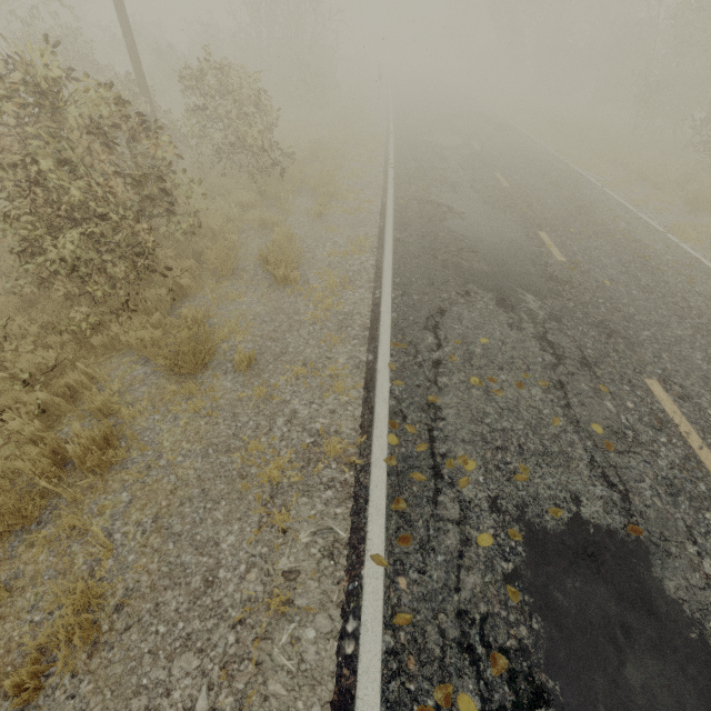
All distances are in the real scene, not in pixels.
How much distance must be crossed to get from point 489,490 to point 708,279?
25.2 ft

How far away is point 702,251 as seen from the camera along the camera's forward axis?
351 inches

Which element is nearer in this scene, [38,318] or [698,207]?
[38,318]

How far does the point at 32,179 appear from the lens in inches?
183

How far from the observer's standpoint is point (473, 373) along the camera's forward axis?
484 centimetres

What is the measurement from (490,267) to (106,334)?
22.3 ft

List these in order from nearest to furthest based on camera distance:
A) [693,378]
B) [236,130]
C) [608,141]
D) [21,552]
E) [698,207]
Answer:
[21,552]
[693,378]
[236,130]
[698,207]
[608,141]

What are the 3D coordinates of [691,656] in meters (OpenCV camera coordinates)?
(2.51, 2.24, 2.65)

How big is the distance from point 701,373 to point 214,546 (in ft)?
21.7

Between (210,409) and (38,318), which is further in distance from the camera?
(38,318)

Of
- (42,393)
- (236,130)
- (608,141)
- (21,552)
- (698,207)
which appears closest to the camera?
(21,552)

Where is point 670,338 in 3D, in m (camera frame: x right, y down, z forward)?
(4.98, -0.27, 5.62)

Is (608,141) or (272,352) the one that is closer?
(272,352)

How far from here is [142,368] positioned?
16.2 ft

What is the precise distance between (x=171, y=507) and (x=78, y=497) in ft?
2.97

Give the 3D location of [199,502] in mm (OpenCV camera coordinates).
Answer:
(-1568, 1478, 3570)

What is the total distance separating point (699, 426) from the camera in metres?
4.30

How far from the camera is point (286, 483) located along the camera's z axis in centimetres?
377

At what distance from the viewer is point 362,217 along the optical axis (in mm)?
9328

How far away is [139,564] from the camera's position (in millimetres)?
3137

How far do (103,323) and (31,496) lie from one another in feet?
9.68

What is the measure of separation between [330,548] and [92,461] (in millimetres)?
2515

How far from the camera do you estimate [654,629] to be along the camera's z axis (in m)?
2.77
